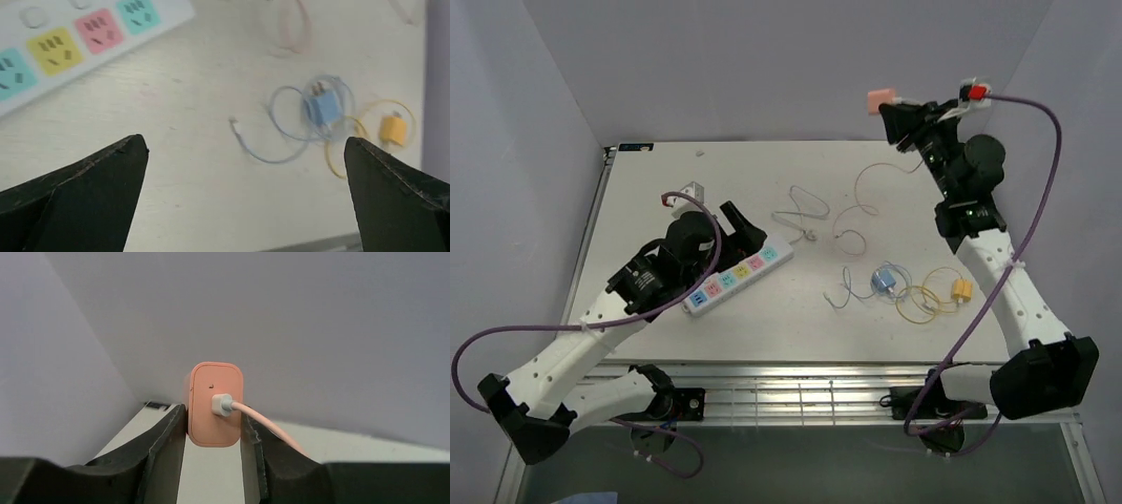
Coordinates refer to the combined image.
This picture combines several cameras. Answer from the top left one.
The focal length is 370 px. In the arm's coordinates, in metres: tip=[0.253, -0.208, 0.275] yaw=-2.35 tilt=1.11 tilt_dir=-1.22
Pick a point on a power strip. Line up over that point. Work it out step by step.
Power strip: pixel (69, 44)
Spot straight below the gripper: (76, 133)
Offset right in the image ≈ -0.016 m
Offset up in the image ≈ 0.077 m
Image right, in the arm's axes = (cos(yaw), sin(yaw)) = (cos(-2.35), sin(-2.35)) = (-0.703, -0.711)
Image up, in the arm's axes = (-sin(yaw), cos(yaw)) = (0.711, -0.703)
Move = offset right × image right + offset up × image up = -0.016 × (-0.703, -0.711) + 0.077 × (0.711, -0.703) = (0.066, -0.043) m
New position = tip + move = (0.253, -0.208) + (0.066, -0.043) = (0.319, -0.251) m
Length of the move = √(0.066² + (-0.043)²) = 0.079 m
Already lined up (within 0.02 m)? 0.079 ≥ 0.02, so no
